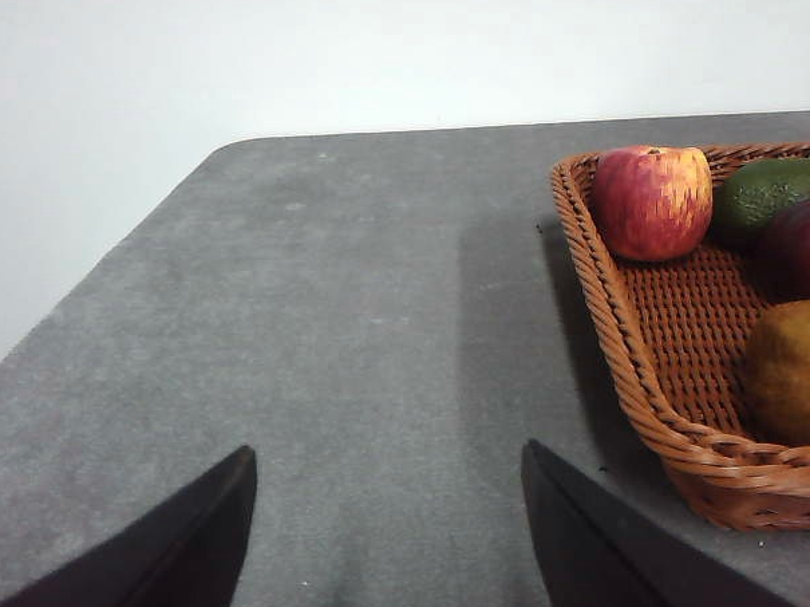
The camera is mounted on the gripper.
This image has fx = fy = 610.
Prompt: Does the green fruit at pixel x=763, y=193 lie closer than 66 cm to the tips of the claw?
Response: Yes.

